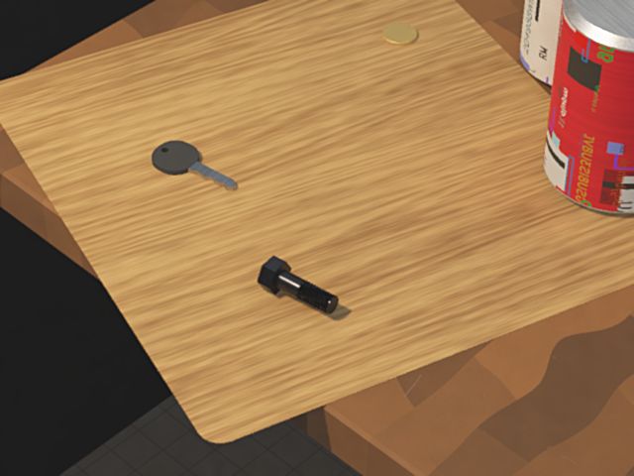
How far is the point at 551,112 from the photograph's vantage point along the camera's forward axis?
93.5 cm

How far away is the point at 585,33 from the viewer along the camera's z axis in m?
0.877

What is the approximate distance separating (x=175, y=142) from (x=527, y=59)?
201 millimetres

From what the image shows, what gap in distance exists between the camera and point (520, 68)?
3.382 ft

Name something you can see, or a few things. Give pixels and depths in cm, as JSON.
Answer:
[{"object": "bolt", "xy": [294, 285], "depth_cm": 88.4}, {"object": "coin", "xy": [399, 34], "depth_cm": 105.0}]

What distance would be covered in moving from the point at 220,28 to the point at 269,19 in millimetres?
30

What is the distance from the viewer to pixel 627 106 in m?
0.889

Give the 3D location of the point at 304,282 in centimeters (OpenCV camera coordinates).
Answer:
(-0.6, 2.1, 88.5)

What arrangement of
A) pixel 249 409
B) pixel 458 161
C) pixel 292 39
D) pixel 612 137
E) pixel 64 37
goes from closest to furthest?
pixel 249 409
pixel 612 137
pixel 458 161
pixel 292 39
pixel 64 37

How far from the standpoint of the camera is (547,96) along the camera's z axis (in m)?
1.012

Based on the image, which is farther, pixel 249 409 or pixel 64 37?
pixel 64 37

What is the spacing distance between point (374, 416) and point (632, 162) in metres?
0.192

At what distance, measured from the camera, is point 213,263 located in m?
0.912

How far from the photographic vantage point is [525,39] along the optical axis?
1.013m

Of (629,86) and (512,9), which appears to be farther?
(512,9)

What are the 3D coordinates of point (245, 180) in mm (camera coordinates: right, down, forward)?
(-37, -30, 958)

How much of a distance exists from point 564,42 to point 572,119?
0.040 meters

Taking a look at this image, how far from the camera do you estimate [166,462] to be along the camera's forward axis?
1.852m
